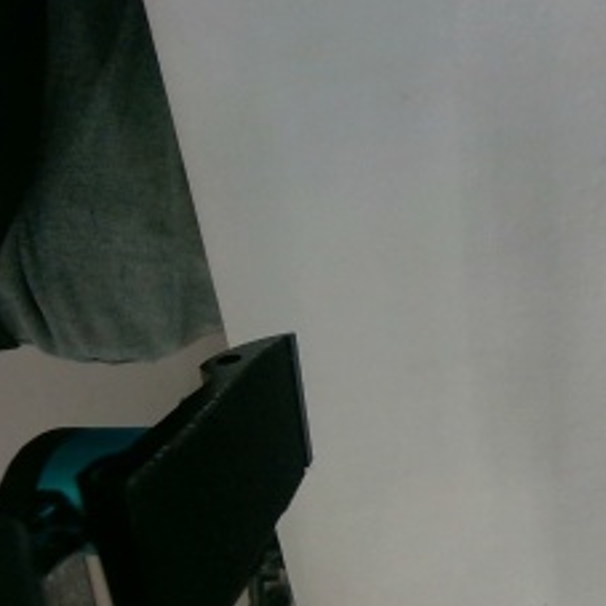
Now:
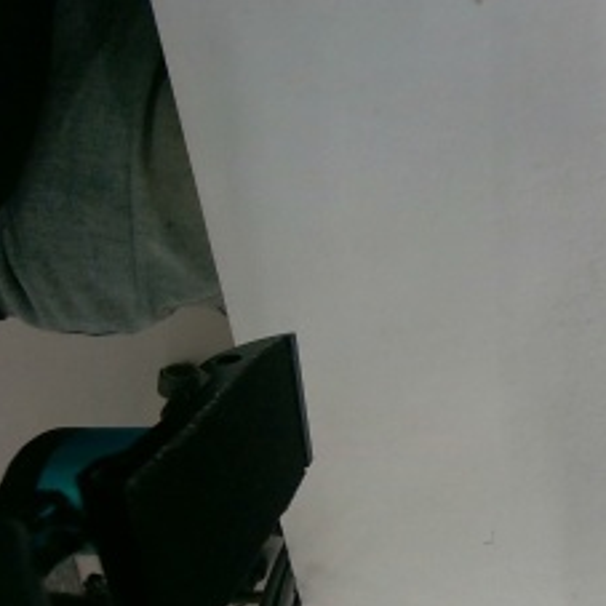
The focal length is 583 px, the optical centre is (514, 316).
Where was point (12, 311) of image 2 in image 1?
[28, 337]
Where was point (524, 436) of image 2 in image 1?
[587, 483]
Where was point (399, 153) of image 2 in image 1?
[441, 145]
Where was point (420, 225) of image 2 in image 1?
[465, 230]
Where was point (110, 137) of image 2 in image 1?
[133, 148]
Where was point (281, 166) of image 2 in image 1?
[305, 164]
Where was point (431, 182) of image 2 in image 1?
[478, 179]
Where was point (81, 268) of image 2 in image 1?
[102, 290]
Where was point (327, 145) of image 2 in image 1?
[357, 138]
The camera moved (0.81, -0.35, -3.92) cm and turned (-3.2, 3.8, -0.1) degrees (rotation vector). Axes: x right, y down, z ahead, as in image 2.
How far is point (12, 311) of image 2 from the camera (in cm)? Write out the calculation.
Match in image 1: (28, 337)
Lens distortion: too large to triangulate
Depth ≈ 36.1 cm
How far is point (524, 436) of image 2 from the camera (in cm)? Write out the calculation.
Match in image 1: (587, 483)
Lens distortion: small
Corrected for the turn = (587, 483) rotated by (3.2, -3.8, 0.1) degrees = (547, 447)
Shift in x = 547 - 524 = 23 px
Pixels from centre = 547 - 514 = 33 px
Depth = (focal length · move right - pixels from centre · move ahead) / shift = (583 · 0.81 - 33 · (-3.92)) / 23 = (472.23 - (-129.36)) / 23 = 601.59 / 23 = 26.2 cm
